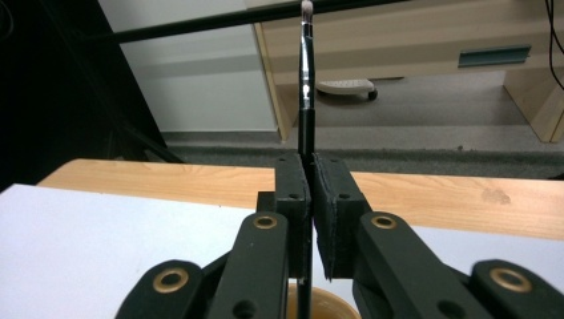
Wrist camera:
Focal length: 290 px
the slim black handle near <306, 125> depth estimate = 11 centimetres
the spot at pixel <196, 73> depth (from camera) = 146 centimetres
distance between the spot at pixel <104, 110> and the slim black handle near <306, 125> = 153 centimetres
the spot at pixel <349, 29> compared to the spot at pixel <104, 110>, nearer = The spot at pixel <349, 29>
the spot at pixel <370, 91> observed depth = 172 centimetres
